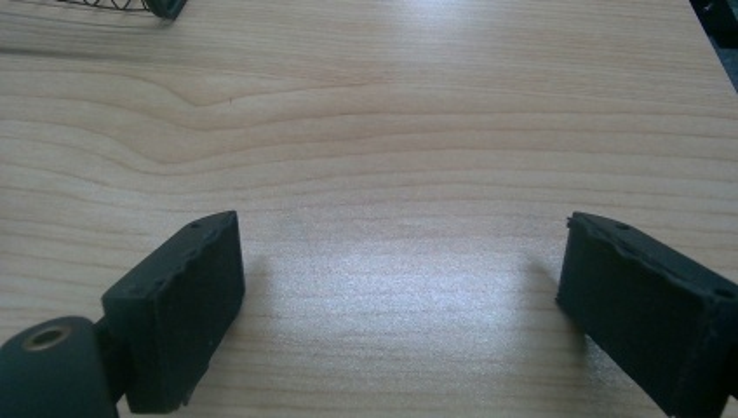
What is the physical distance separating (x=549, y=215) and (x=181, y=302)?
0.10m

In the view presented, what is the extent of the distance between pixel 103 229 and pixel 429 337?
9.9 centimetres

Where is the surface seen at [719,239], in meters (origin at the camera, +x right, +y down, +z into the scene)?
(0.105, 0.009, 0.112)

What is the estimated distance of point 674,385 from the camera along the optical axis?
0.200ft

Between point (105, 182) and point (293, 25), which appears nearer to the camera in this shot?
point (105, 182)

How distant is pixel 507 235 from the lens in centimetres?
11.2

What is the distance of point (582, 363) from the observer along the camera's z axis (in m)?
0.10

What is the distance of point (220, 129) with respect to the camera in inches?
5.09

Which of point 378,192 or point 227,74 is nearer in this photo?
point 378,192

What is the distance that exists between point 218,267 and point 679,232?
0.13m

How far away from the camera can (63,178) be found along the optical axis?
0.12 meters

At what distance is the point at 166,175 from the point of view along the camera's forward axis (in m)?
0.12

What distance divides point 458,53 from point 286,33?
2.72 inches

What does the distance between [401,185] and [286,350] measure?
5.9 cm

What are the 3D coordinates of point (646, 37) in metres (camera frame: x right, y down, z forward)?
(0.113, -0.070, 0.153)

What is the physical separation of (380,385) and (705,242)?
0.10 m

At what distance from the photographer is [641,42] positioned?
151 mm

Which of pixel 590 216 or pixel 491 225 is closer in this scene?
pixel 590 216

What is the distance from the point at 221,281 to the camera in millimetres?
79

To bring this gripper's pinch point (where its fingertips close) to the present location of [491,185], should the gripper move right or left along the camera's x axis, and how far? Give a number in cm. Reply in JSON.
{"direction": "right", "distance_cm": 3.0}

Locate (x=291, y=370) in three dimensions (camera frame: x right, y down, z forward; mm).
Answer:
(-19, 41, 95)

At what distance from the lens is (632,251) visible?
6.8cm

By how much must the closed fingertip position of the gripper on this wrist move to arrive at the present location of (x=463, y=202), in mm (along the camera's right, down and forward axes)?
(21, -8, 5)

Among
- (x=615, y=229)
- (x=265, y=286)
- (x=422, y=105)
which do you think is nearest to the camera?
(x=615, y=229)

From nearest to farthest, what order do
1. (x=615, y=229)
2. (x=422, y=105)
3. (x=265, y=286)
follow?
(x=615, y=229) → (x=265, y=286) → (x=422, y=105)

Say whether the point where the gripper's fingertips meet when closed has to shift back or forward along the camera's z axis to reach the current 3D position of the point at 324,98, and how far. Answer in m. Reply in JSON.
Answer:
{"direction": "forward", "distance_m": 0.024}

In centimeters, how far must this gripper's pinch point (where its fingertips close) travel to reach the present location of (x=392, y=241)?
0.4
